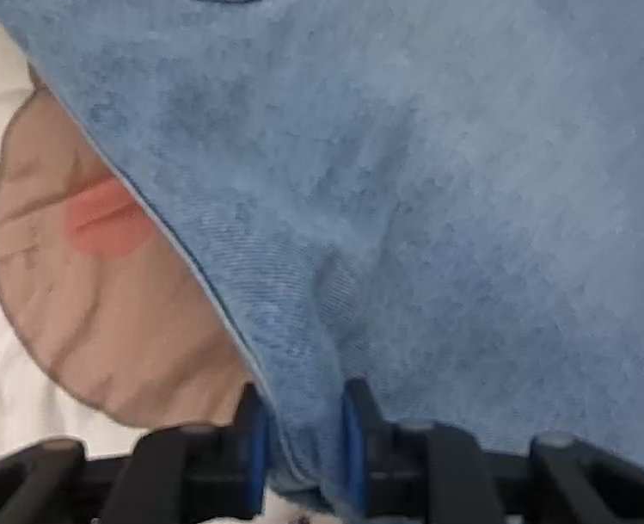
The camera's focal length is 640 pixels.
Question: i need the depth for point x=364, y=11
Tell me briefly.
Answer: From the lens, point x=364, y=11 is about 183 millimeters away.

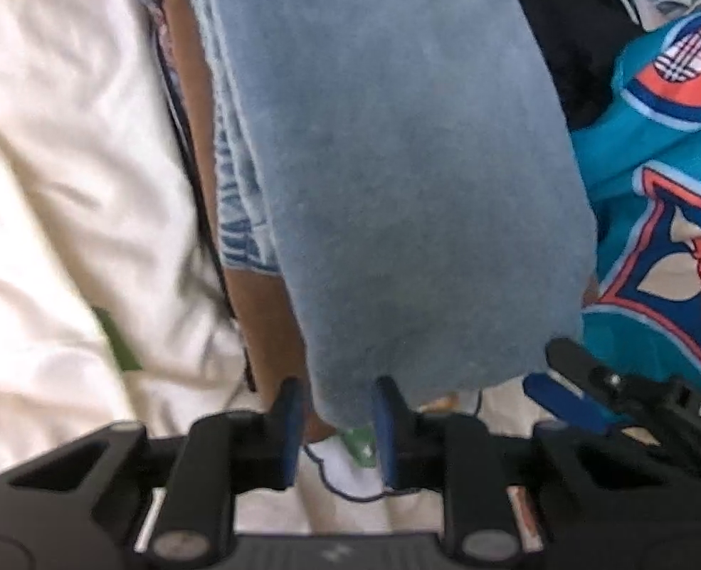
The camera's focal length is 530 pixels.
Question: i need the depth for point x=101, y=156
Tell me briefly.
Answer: From the lens, point x=101, y=156 is about 252 millimeters away.

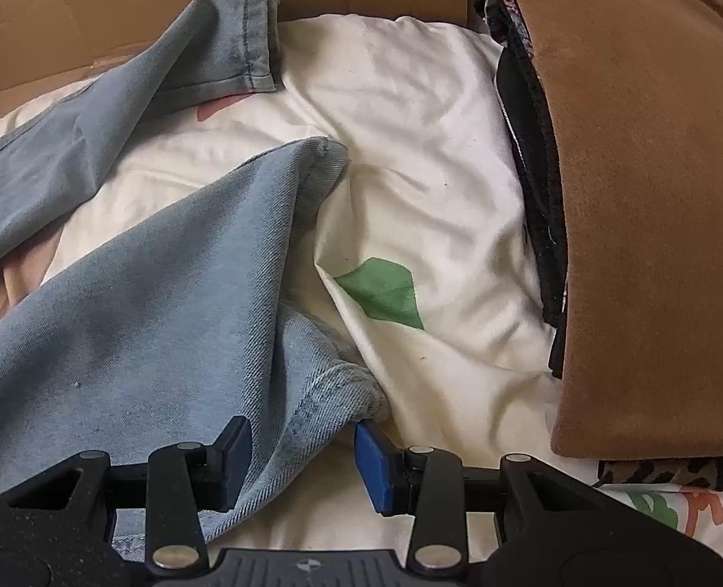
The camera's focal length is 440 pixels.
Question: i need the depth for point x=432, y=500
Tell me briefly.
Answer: From the lens, point x=432, y=500 is about 72 millimeters away.

